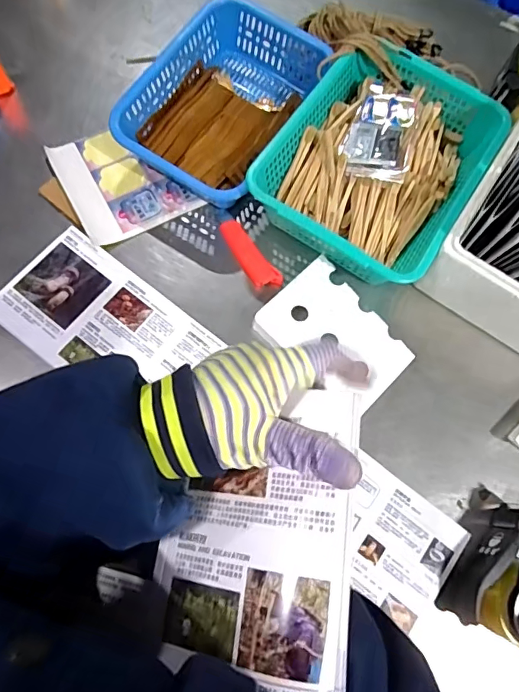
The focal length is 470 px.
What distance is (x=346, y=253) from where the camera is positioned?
26.56 inches

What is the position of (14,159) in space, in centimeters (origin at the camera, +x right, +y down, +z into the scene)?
(-38.4, -29.2, 73.4)

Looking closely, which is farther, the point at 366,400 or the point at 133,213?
the point at 133,213

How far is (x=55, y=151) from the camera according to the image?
73.2 cm

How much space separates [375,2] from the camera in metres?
0.95

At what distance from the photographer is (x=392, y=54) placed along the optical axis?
69.8 centimetres

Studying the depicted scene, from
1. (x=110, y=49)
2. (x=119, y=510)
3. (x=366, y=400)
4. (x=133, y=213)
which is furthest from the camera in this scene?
(x=110, y=49)

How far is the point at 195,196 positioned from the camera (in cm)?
72.9

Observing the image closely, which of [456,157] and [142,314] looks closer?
[142,314]

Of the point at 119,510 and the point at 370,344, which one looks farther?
the point at 370,344

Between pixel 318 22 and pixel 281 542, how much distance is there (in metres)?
0.83

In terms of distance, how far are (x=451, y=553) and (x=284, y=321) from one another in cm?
35.6

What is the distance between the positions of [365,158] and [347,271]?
163mm

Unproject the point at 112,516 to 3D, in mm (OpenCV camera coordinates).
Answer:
(-75, 87, 243)

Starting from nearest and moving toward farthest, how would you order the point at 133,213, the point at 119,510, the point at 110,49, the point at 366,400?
the point at 119,510
the point at 366,400
the point at 133,213
the point at 110,49

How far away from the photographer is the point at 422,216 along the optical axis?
0.67 m

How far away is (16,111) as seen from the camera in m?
0.77

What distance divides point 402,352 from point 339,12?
1.846ft

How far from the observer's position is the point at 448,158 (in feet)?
2.35

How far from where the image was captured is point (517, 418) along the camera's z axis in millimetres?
659

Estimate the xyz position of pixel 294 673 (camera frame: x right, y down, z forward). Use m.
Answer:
(0.017, 0.164, 0.241)

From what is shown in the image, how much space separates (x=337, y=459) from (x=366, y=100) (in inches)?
25.17
